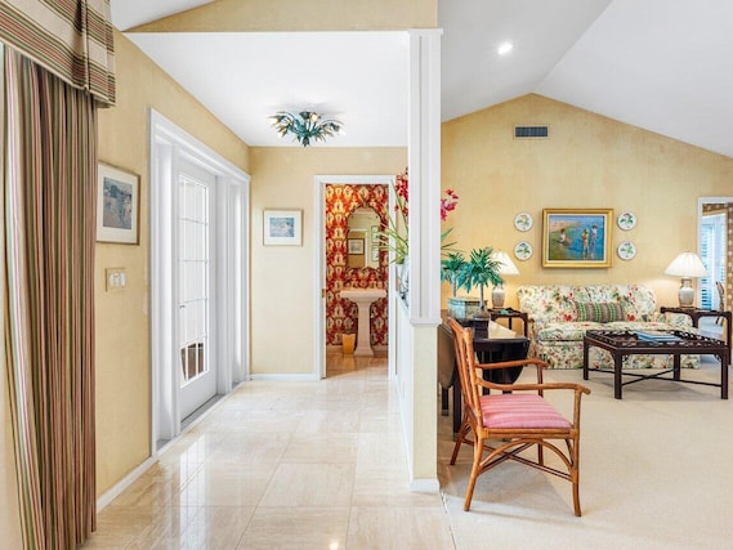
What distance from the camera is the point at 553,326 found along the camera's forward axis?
17.8 ft

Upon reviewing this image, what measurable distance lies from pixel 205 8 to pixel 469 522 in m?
2.88

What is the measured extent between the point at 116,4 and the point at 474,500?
9.88 ft

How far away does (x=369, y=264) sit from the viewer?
6.58 meters

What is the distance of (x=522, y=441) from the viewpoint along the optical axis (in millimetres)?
2282

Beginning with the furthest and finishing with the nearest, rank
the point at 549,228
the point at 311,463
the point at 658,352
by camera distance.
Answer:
the point at 549,228 → the point at 658,352 → the point at 311,463

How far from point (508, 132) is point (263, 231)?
11.2ft

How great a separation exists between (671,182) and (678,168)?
20 cm

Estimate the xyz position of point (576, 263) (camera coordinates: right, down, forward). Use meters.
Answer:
(2.69, -0.15, 6.10)

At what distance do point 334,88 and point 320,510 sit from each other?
2.58 m

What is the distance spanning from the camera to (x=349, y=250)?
659cm

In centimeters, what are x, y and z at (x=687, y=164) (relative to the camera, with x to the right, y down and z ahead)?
(409, -141, 605)

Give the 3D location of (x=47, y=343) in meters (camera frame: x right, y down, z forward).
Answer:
(-1.21, 0.26, 1.86)

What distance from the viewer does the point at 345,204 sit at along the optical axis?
652 centimetres

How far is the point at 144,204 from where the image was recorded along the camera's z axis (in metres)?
2.83

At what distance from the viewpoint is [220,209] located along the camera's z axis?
14.5 ft

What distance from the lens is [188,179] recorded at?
3.78 m

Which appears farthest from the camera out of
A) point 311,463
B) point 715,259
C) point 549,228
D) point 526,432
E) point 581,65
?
point 715,259

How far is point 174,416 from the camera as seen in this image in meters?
3.30

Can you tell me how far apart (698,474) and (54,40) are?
3759mm

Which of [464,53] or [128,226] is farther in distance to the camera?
[464,53]

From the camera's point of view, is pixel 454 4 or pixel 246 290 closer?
pixel 454 4
